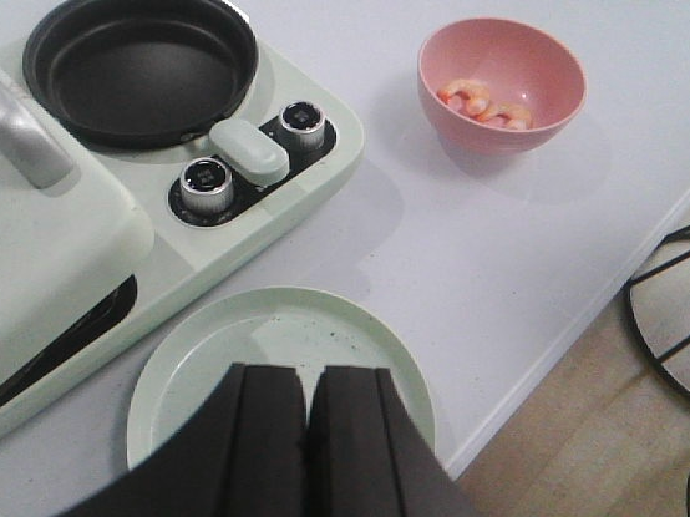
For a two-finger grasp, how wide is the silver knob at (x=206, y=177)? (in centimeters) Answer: 3.2 centimetres
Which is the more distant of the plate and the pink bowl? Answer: the pink bowl
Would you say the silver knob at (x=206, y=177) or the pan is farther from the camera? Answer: the pan
